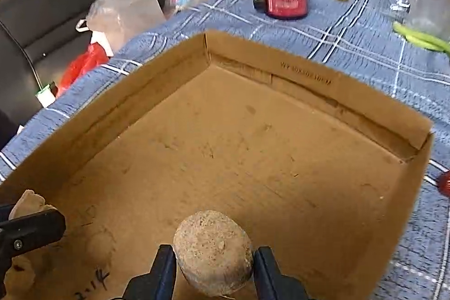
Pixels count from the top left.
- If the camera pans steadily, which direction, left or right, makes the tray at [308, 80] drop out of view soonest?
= left
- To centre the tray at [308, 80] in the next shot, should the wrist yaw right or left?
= right
